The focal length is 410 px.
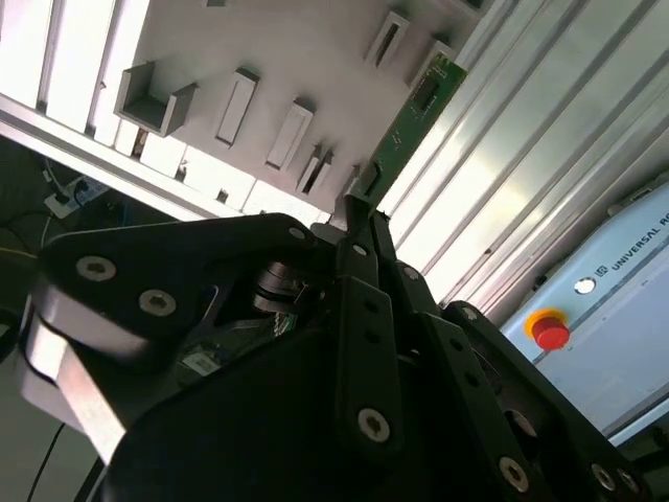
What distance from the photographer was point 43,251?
0.070m

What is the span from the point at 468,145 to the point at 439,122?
0.103 ft

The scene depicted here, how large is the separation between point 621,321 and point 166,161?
0.431 metres

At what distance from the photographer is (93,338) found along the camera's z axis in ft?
0.220

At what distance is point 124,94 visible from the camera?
0.281 m

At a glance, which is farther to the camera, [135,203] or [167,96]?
[135,203]

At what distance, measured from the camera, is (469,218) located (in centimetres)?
36.9

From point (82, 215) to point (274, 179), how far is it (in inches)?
48.07

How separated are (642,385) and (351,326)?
1.570 ft

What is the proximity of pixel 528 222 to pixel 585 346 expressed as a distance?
0.139 m

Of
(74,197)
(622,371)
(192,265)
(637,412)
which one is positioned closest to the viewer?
(192,265)

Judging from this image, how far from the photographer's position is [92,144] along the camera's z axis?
0.347 meters

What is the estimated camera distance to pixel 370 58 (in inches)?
10.93

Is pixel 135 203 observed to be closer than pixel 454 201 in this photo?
No

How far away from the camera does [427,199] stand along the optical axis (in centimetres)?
36.2

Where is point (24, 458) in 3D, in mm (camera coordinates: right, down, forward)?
(-1012, 689, 1344)

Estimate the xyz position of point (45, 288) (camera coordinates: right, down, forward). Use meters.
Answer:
(-0.047, 0.006, 0.066)

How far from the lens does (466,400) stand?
7.6 centimetres

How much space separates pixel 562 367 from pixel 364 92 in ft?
1.083

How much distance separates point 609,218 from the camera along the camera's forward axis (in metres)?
0.331

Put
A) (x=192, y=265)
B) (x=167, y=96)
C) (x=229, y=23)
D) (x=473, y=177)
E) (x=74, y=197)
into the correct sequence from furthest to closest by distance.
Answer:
1. (x=74, y=197)
2. (x=473, y=177)
3. (x=167, y=96)
4. (x=229, y=23)
5. (x=192, y=265)

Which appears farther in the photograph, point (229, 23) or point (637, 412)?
point (637, 412)

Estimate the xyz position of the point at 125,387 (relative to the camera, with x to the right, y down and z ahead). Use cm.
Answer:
(-3.4, 2.2, 6.6)
